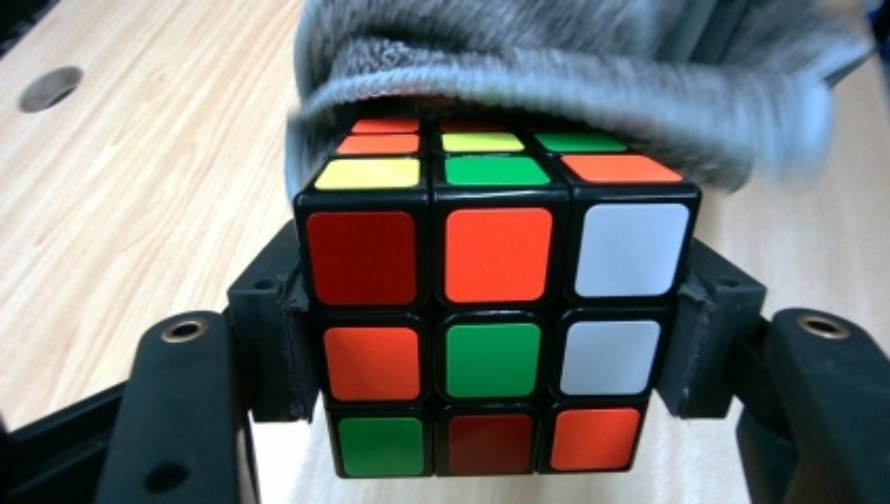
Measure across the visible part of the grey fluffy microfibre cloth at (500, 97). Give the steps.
Real span ≈ 13.9 cm
Endpoints: (301, 97), (830, 97)
Span in the image = 830 - 301 = 529 px
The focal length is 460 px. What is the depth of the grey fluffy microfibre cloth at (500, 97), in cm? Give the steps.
Depth = focal length · real span / span in the image = 460 · 13.9 / 529 = 12.1 cm
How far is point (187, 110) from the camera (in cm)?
29.4
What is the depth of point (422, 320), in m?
0.08
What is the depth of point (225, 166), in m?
0.26
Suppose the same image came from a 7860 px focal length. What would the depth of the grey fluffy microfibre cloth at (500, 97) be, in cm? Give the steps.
Depth = focal length · real span / span in the image = 7860 · 13.9 / 529 = 206.5 cm
